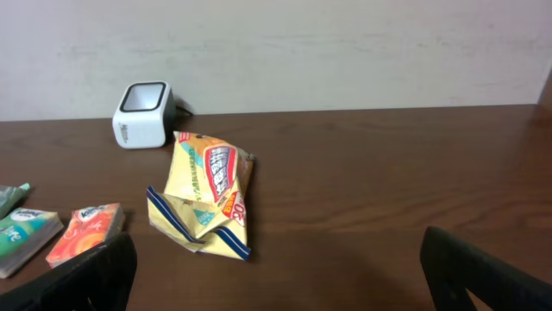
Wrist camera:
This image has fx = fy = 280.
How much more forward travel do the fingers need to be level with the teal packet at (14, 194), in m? Roughly 0.243 m
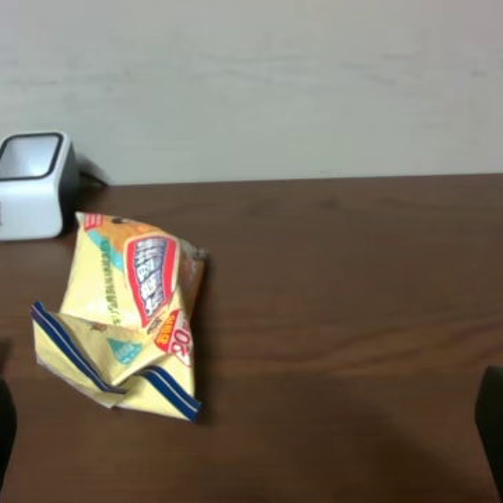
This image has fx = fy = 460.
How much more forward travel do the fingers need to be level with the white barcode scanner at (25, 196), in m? Roughly 0.378 m
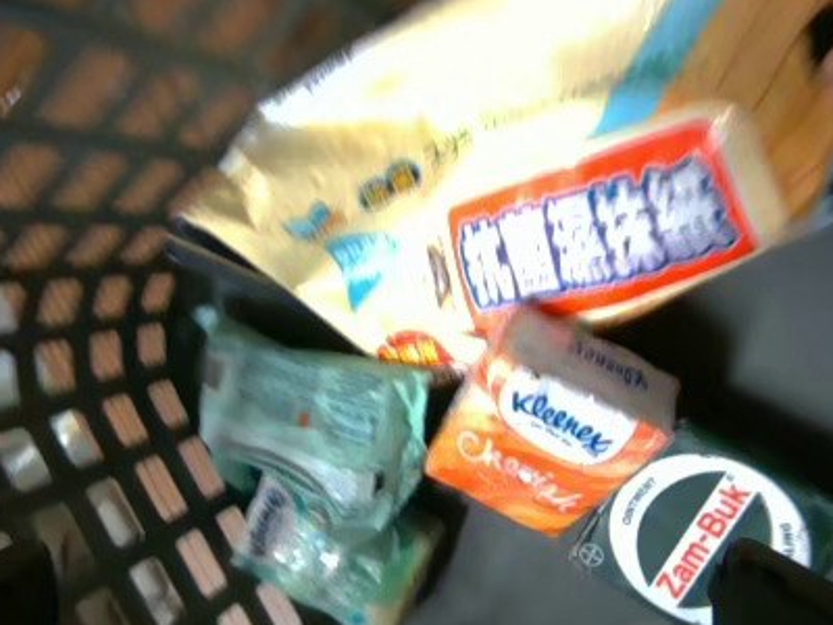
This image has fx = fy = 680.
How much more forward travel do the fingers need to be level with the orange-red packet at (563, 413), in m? Roughly 0.088 m
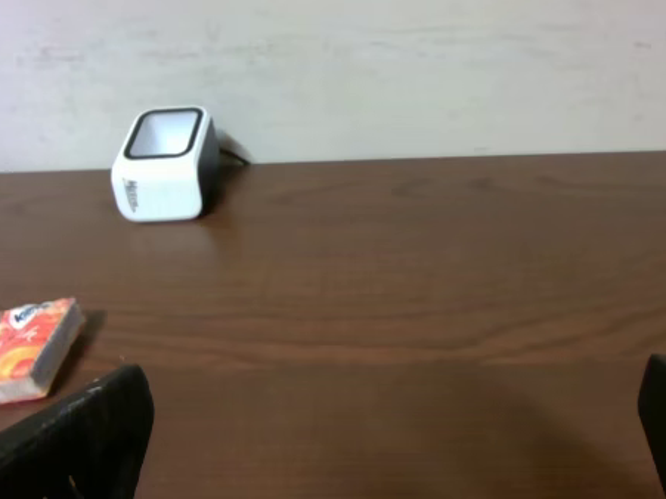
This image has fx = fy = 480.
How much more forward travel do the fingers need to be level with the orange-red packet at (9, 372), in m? Roughly 0.154 m
